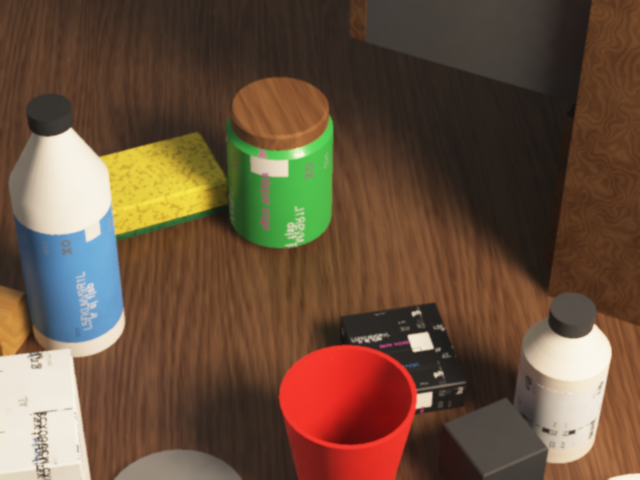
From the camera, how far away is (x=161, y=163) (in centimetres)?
125.9

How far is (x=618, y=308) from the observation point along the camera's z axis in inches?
46.15

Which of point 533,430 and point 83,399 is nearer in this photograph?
point 533,430

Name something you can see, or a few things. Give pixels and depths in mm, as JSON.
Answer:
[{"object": "sponge", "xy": [164, 185], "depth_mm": 1239}, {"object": "block", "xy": [491, 446], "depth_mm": 1021}]

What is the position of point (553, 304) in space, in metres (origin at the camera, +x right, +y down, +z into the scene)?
(0.153, 0.042, 1.017)

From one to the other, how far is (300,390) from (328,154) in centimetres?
23.3

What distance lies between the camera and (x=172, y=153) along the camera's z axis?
1.269m

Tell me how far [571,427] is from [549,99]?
41.5cm

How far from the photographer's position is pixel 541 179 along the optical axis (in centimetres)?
129.8

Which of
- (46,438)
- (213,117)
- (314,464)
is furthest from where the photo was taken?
(213,117)

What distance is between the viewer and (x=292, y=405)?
1023mm

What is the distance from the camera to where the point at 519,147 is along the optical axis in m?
1.329

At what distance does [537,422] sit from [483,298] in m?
0.162

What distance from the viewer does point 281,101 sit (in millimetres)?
1185

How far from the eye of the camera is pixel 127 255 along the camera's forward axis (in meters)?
1.227

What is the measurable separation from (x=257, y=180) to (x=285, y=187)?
0.072 ft

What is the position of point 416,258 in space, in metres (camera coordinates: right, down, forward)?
(0.076, 0.015, 1.227)

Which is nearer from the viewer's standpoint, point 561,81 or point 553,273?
point 561,81
